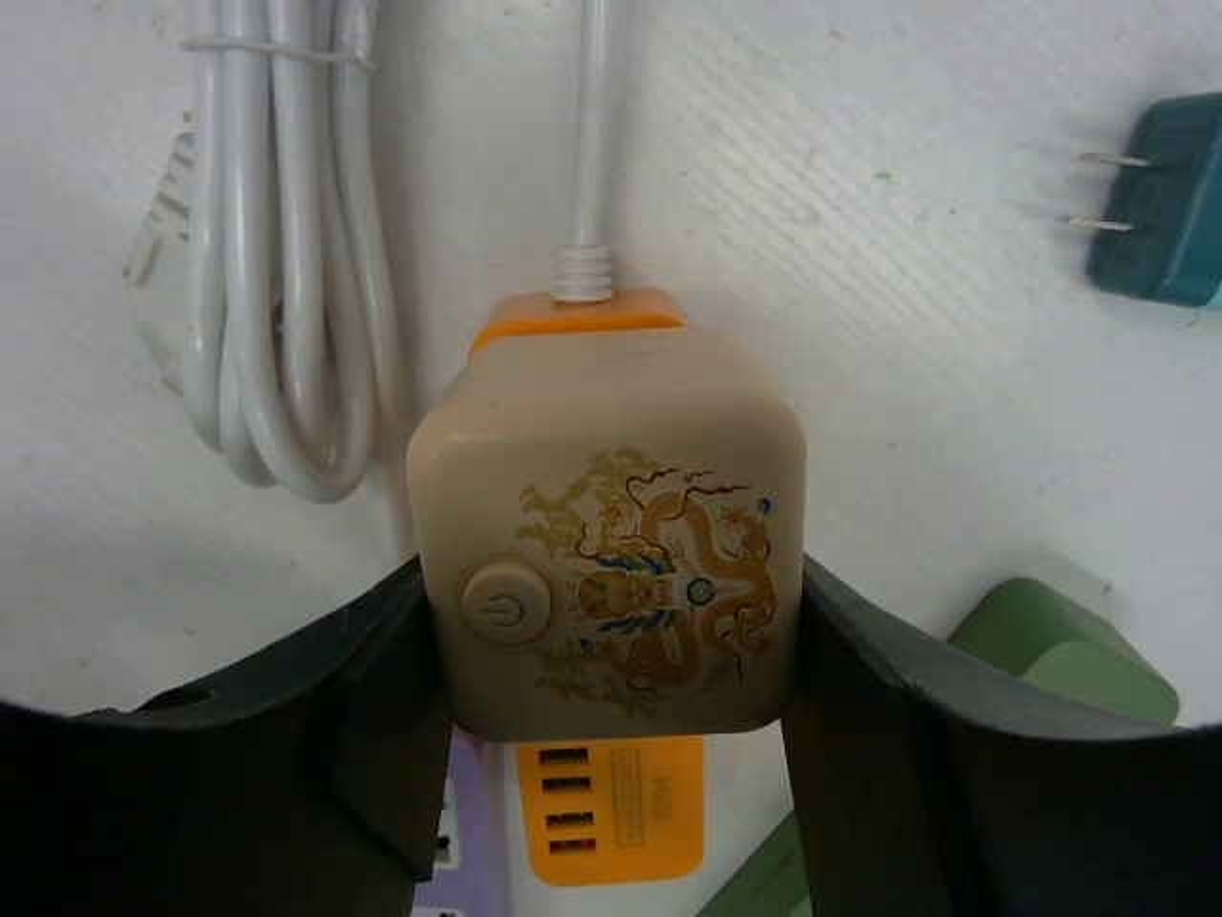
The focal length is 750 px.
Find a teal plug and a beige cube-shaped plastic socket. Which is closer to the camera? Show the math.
Teal plug: at (1156, 247), depth ~ 15.5 cm
Beige cube-shaped plastic socket: at (608, 482), depth ~ 10.3 cm
Depths: 10.3 < 15.5
Closer to the camera: beige cube-shaped plastic socket
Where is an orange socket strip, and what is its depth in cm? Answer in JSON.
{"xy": [613, 807], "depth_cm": 19.2}
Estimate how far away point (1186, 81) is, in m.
0.163
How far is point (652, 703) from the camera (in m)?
0.115
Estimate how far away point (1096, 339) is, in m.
0.184
